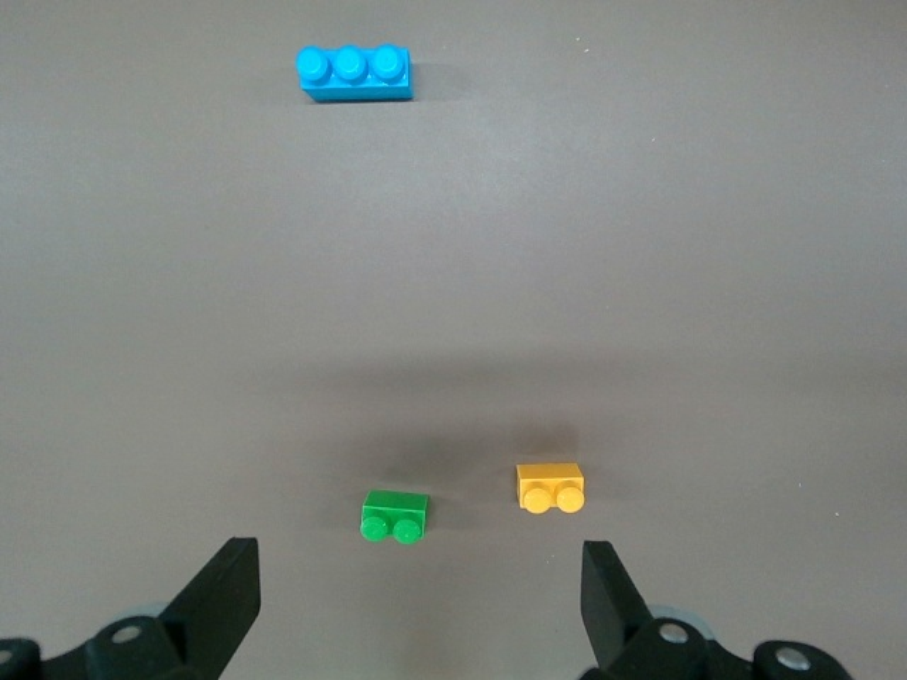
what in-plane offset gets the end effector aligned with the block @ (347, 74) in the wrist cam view 8.2 centimetres to the left, 26.3 centimetres up.
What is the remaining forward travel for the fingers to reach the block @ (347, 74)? ~31.7 centimetres.
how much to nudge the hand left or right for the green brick 5.2 centimetres to the left.
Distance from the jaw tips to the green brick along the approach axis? ~36.2 centimetres.
